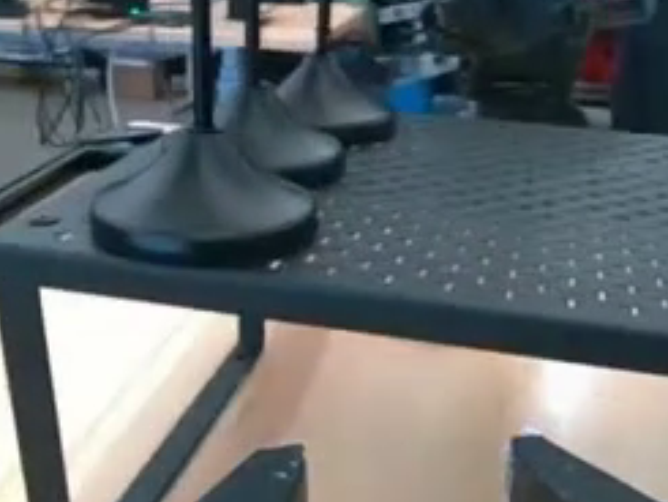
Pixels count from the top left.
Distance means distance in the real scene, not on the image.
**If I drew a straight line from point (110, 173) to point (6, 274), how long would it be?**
7.2 cm

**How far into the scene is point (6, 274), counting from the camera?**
25.8 cm

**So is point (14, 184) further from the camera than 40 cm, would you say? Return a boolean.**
true

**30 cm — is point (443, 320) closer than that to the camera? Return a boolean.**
true

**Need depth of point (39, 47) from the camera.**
220.0 cm

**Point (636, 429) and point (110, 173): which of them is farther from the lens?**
point (636, 429)

